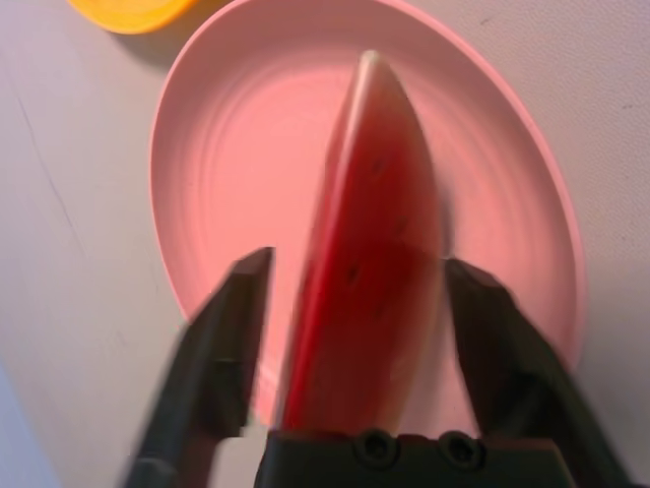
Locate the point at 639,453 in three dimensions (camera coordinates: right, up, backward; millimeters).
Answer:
(93, -61, -117)

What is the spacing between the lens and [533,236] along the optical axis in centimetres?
11.6

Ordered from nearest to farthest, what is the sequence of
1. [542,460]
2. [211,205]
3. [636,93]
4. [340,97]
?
[542,460] < [636,93] < [340,97] < [211,205]

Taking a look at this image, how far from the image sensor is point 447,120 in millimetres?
122

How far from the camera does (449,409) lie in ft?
0.513

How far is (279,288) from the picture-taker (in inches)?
7.48

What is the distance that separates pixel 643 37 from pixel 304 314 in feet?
0.314

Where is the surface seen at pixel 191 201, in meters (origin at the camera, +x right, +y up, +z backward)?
(-0.066, 0.022, -0.199)

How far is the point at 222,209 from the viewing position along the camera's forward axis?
0.196 meters

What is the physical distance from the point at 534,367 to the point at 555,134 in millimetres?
60

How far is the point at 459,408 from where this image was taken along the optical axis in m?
0.153

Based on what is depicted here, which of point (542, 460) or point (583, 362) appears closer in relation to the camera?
point (542, 460)

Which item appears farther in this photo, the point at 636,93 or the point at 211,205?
the point at 211,205

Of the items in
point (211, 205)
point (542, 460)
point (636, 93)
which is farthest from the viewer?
point (211, 205)

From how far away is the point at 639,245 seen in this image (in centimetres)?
9.9

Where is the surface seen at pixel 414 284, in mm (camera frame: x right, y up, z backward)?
(26, -11, -114)

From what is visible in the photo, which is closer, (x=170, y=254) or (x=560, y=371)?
(x=560, y=371)

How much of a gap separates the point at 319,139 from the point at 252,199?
0.159 ft

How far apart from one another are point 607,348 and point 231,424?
0.340 ft

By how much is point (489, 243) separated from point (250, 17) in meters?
0.106

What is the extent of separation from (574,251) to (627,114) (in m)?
0.036

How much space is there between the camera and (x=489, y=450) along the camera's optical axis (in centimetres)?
6.0

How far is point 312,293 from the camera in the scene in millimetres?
85
